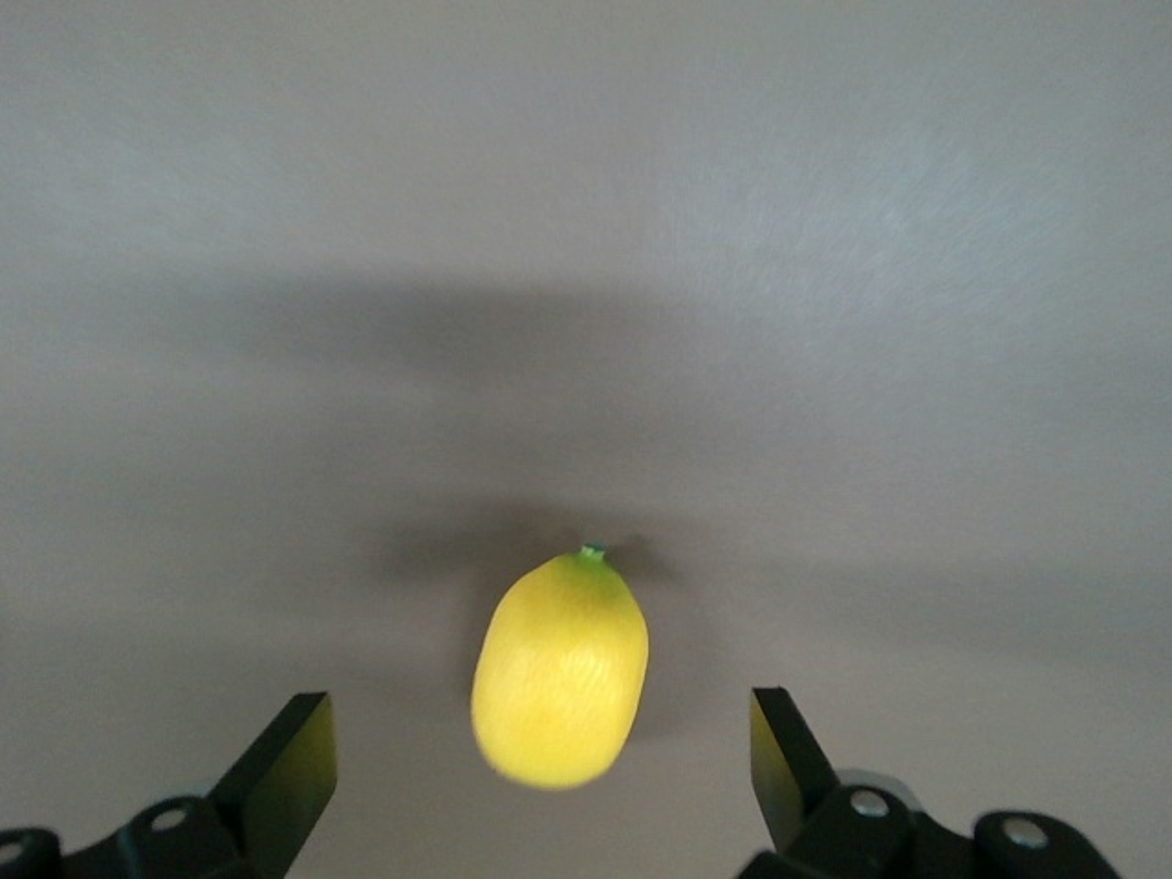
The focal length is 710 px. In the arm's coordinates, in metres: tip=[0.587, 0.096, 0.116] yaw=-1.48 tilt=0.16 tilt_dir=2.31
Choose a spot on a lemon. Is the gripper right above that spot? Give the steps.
Lemon: at (563, 654)
Going straight down, the gripper lands at: (597, 531)
Gap right in the image ≈ -0.005 m
Gap up in the image ≈ -0.026 m
Image right, in the arm's axes = (cos(yaw), sin(yaw)) = (cos(-1.48), sin(-1.48)) = (0.091, -0.996)
Image up, in the arm's axes = (-sin(yaw), cos(yaw)) = (0.996, 0.091)
Move = gap right × image right + gap up × image up = -0.005 × (0.091, -0.996) + (-0.026) × (0.996, 0.091) = (-0.026, 0.003) m
New position = tip + move = (0.587, 0.096) + (-0.026, 0.003) = (0.561, 0.099) m
Length of the move = √((-0.026)² + 0.003²) = 0.026 m
Lined up (within 0.02 m)? 0.026 ≥ 0.02, so no
